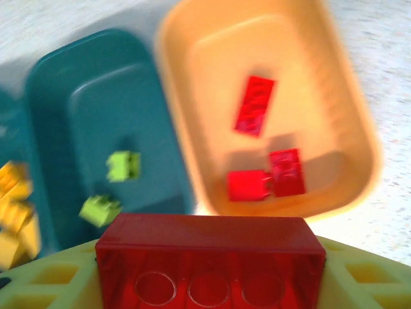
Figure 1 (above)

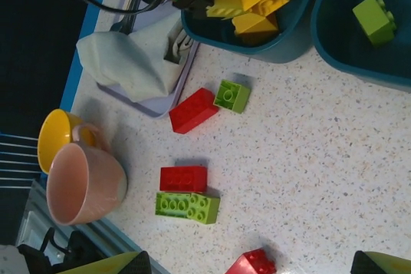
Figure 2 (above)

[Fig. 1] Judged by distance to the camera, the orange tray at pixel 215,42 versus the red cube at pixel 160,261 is farther.
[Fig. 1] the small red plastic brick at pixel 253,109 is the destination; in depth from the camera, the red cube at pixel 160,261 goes farther
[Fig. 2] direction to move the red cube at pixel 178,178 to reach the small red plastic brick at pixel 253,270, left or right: right
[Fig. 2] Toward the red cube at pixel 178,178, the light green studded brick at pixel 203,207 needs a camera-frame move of 3.7 centimetres left, 3.2 centimetres up and 3.1 centimetres forward.
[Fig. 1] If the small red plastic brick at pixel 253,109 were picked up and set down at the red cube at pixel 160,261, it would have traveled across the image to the left.
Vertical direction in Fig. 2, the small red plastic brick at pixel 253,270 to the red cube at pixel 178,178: up.
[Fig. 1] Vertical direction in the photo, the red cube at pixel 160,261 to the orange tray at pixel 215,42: up.
